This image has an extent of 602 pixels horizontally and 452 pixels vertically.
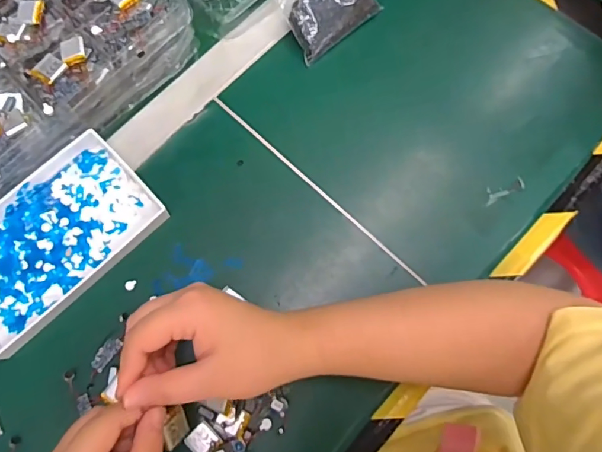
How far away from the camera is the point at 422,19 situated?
48.0 centimetres

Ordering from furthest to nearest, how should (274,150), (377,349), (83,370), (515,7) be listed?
(515,7)
(274,150)
(83,370)
(377,349)

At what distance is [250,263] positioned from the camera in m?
0.400

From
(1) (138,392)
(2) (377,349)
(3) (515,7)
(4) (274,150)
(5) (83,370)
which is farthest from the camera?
(3) (515,7)

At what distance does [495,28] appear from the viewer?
18.89 inches

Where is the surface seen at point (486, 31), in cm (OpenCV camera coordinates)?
(17.9, -19.0, 47.8)

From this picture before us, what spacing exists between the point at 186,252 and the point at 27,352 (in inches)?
5.91

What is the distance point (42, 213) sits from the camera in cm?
38.7

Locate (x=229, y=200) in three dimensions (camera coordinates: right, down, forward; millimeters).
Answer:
(-64, -23, 413)

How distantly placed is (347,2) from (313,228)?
21.2cm

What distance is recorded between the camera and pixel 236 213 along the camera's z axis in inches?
16.14

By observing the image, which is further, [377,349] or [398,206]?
[398,206]

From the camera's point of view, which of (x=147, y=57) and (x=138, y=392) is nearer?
(x=138, y=392)

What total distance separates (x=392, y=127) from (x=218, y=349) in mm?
271

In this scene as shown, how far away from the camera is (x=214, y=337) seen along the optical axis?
28.2cm

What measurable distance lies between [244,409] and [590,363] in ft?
0.750

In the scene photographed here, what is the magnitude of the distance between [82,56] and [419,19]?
1.060 ft

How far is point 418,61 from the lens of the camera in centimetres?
46.5

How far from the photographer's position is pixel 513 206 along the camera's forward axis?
429 millimetres

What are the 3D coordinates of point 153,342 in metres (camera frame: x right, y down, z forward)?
(-0.089, 0.070, 0.280)

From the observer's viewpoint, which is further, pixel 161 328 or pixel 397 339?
pixel 397 339

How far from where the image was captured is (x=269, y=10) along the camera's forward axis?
0.462m

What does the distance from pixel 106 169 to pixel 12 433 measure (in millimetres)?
224
